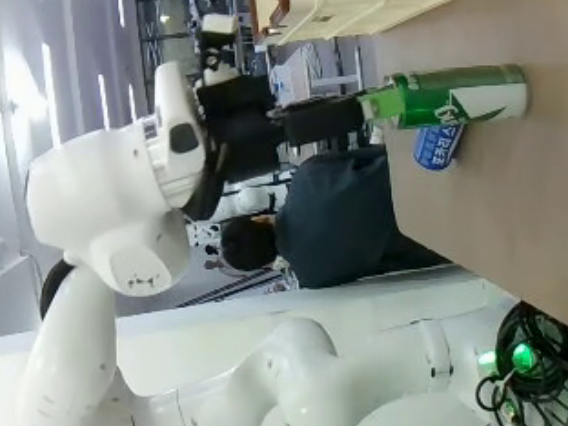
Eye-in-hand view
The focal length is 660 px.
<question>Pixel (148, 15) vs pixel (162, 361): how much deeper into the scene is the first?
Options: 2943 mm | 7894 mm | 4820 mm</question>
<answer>4820 mm</answer>
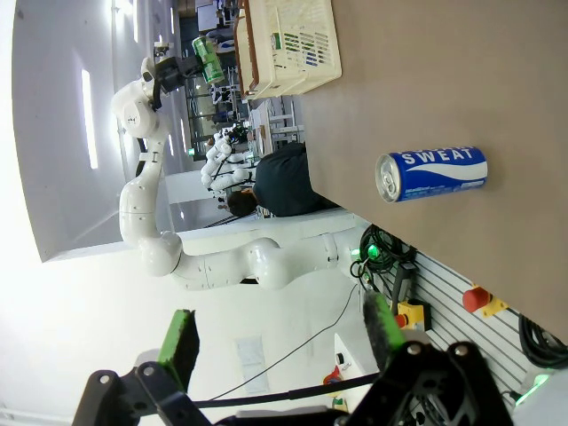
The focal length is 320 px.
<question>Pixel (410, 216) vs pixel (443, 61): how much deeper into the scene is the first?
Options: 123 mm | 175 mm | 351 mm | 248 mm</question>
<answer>175 mm</answer>
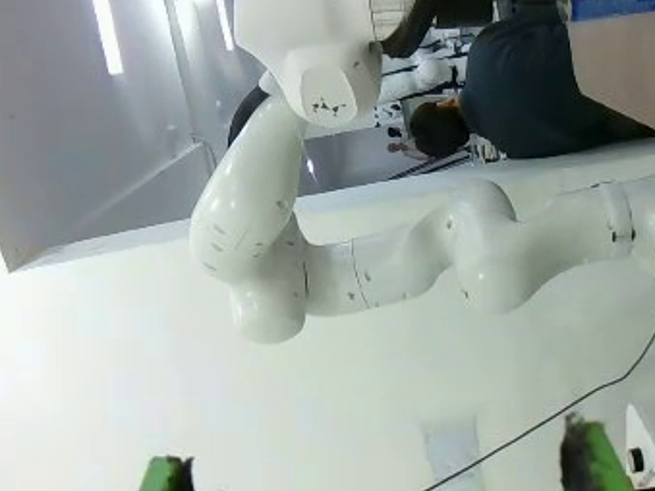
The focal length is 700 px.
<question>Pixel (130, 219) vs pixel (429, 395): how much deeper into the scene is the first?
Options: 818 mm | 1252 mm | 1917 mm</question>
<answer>1252 mm</answer>
